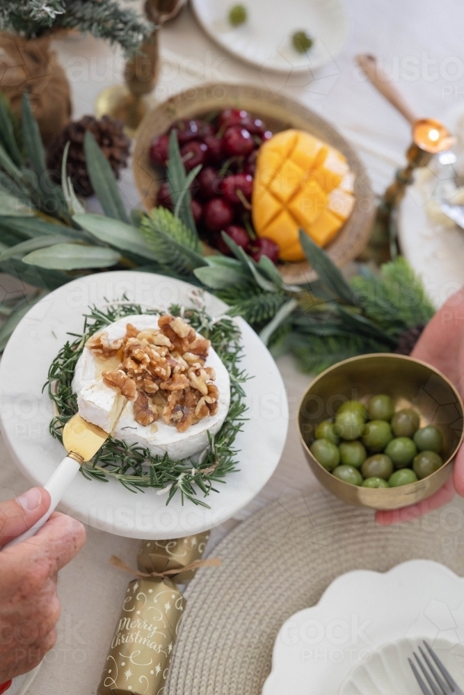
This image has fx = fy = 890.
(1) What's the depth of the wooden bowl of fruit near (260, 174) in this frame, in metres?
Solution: About 0.792 metres.
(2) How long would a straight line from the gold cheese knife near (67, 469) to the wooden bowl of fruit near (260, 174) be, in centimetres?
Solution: ~35.1 centimetres
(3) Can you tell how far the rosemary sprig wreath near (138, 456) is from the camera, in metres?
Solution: It's about 0.602 metres away.
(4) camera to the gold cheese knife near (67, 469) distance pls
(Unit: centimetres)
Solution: The depth is 56.5 centimetres.
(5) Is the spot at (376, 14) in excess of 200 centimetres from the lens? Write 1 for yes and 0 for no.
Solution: 0
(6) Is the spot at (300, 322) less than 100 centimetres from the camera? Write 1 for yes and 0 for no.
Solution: 1
